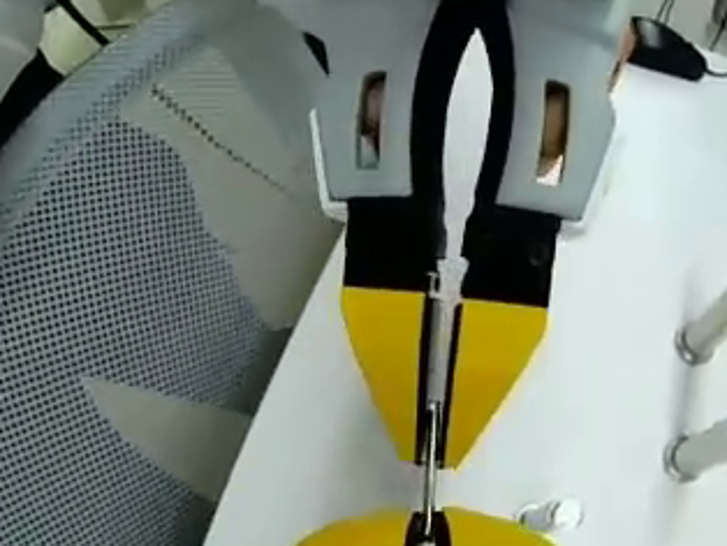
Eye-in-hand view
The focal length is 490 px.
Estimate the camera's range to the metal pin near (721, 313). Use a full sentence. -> The scene depth at the metal pin near (721, 313) is 193 millimeters.
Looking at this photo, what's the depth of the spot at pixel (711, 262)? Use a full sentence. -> The distance from the camera to the spot at pixel (711, 262) is 257 millimeters.
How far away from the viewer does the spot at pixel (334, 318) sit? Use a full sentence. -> The distance between the lens and the spot at pixel (334, 318) is 272 millimeters.
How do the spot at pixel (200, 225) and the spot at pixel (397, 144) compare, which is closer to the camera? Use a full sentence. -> Between the spot at pixel (200, 225) and the spot at pixel (397, 144), the one more in the foreground is the spot at pixel (397, 144).
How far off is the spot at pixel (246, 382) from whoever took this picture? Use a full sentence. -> The spot at pixel (246, 382) sits 318 millimeters from the camera.
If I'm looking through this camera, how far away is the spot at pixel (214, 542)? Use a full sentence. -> The spot at pixel (214, 542) sits 212 millimeters from the camera.
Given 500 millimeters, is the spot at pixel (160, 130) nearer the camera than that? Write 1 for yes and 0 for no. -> 1
